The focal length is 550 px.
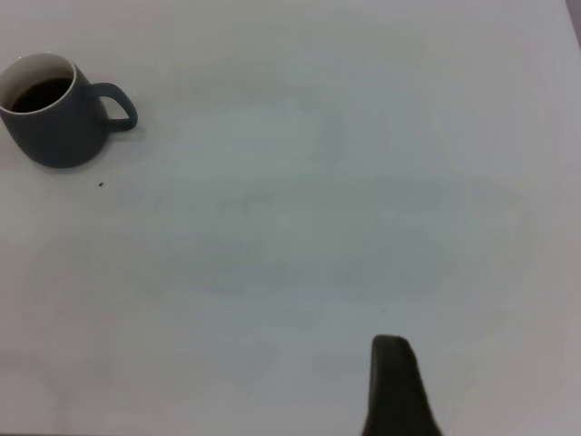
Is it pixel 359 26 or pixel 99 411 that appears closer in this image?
pixel 99 411

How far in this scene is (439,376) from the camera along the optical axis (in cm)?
42.0

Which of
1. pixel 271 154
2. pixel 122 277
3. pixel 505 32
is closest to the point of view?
pixel 122 277

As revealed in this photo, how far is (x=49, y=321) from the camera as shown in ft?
1.470

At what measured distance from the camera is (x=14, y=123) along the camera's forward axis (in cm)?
45.5

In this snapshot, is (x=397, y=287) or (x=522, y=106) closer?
(x=397, y=287)

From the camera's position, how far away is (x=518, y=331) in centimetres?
43.5

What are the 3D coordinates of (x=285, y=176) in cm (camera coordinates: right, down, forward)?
(0.0, -4.3, 50.9)

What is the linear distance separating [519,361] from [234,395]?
0.714 feet

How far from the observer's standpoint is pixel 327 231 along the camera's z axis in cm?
48.1

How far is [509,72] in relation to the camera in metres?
0.562

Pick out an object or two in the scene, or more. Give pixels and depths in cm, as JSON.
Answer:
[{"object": "cup", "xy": [54, 118], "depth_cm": 45.7}]

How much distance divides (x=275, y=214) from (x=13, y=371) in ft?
0.796

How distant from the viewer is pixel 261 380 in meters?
0.421

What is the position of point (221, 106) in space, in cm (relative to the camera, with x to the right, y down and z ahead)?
(-6.4, -11.5, 55.0)

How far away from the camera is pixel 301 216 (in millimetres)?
488

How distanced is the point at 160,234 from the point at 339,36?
0.289 m

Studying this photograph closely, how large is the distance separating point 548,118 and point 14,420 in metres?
0.529
